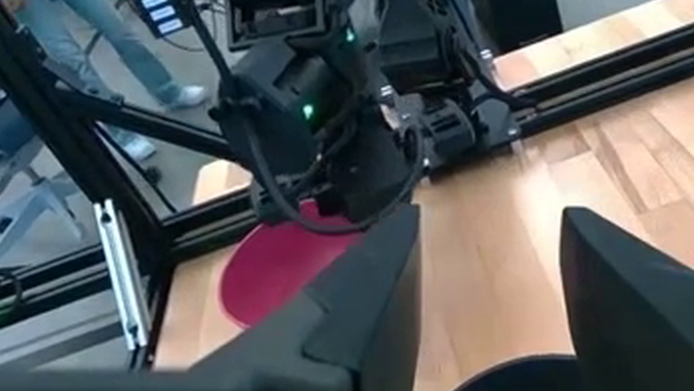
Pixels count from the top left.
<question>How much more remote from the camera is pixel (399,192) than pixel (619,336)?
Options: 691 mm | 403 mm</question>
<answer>403 mm</answer>
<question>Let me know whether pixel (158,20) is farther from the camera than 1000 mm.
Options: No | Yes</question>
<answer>Yes</answer>
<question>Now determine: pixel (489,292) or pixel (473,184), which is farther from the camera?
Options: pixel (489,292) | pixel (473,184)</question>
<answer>pixel (473,184)</answer>
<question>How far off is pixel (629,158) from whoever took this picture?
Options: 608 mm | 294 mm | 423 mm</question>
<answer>608 mm</answer>
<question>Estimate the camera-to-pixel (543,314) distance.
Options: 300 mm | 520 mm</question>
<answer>520 mm</answer>
